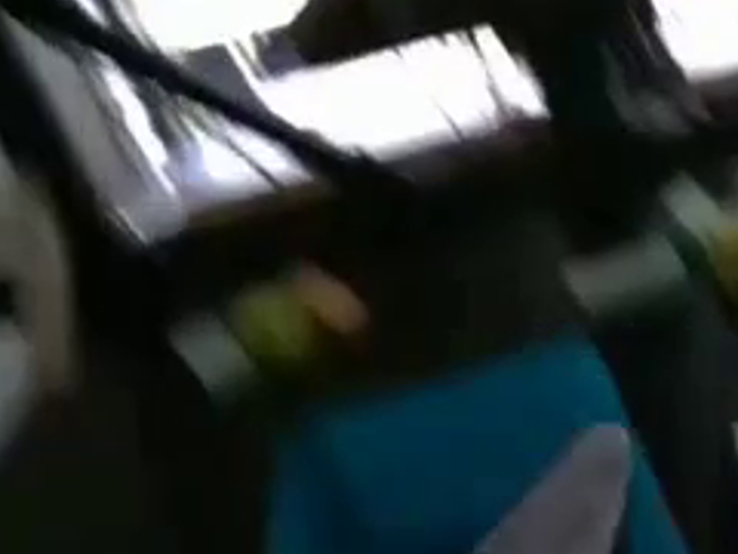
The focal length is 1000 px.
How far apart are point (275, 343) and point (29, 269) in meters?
0.20

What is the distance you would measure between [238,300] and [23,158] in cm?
16.8

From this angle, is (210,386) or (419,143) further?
(419,143)

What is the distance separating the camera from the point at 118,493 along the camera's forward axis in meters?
0.53

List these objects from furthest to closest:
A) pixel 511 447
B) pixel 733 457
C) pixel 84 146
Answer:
1. pixel 84 146
2. pixel 511 447
3. pixel 733 457

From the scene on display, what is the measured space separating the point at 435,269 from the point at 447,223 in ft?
0.22

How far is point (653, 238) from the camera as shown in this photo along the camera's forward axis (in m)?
0.58

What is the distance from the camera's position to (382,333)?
59.0cm

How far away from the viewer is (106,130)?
771mm

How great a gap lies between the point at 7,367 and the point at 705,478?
19.50 inches

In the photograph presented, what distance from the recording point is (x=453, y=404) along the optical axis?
40.2 cm

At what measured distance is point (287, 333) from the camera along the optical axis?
1.944ft

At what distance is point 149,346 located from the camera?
0.68 m

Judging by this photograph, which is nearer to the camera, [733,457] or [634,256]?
[733,457]

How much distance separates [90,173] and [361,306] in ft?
0.74

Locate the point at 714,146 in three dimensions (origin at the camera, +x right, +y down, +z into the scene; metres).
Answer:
(0.239, -0.091, 0.662)

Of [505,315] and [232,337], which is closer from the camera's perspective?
[505,315]

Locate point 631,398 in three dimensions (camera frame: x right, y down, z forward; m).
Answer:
(0.124, 0.057, 0.456)

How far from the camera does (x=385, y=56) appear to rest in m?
0.53

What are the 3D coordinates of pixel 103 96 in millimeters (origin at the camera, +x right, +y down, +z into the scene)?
(-185, -130, 780)

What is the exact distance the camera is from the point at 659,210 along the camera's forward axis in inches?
23.86

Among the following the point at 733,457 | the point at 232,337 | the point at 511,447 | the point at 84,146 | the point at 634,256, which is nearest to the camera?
the point at 733,457

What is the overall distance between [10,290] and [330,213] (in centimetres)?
24.3
